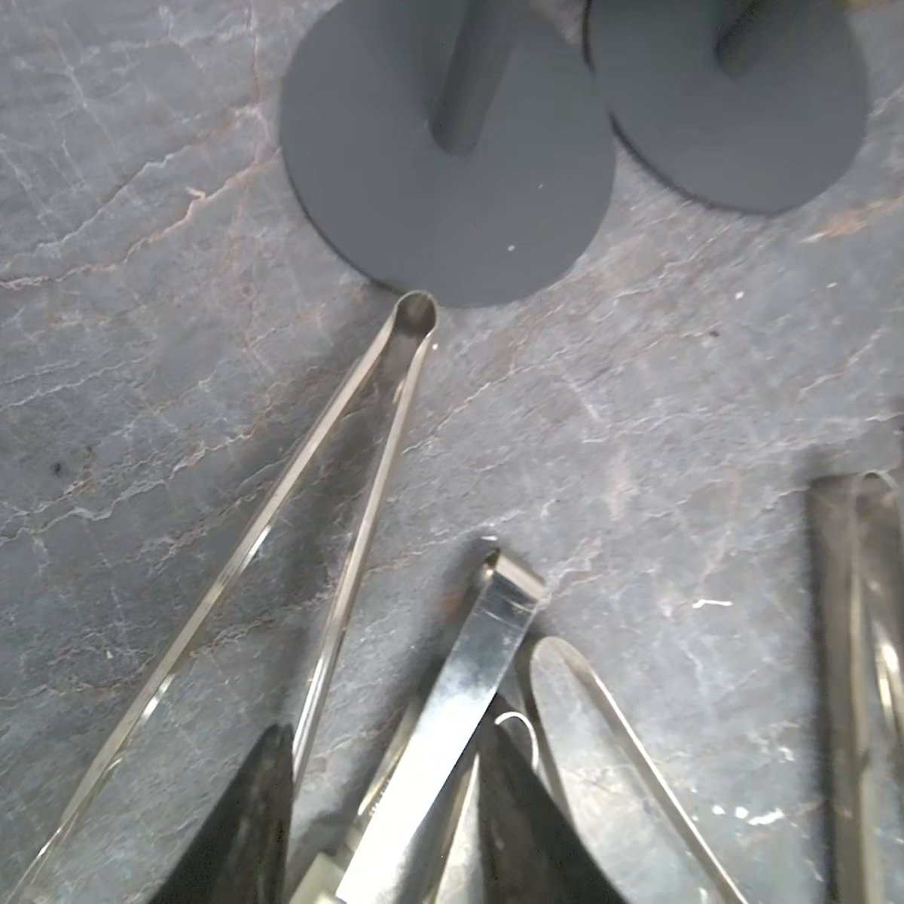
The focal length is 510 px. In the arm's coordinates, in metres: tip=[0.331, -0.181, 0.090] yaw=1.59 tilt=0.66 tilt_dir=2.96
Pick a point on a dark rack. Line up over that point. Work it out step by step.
Dark rack: at (444, 166)
Where the gripper would land: (344, 655)
Gap right in the image ≈ 0.038 m
Gap up in the image ≈ 0.179 m
Image right, in the arm's axes = (cos(yaw), sin(yaw)) = (cos(1.59), sin(1.59)) = (-0.019, 1.000)
Image up, in the arm's axes = (-sin(yaw), cos(yaw)) = (-1.000, -0.019)
Move = gap right × image right + gap up × image up = 0.038 × (-0.019, 1.000) + 0.179 × (-1.000, -0.019) = (-0.180, 0.035) m
Target = tip + move = (0.331, -0.181) + (-0.180, 0.035) = (0.151, -0.146) m
Length of the move = √((-0.180)² + 0.035²) = 0.183 m
Lined up before moving (within 0.02 m)? 0.183 ≥ 0.02, so no
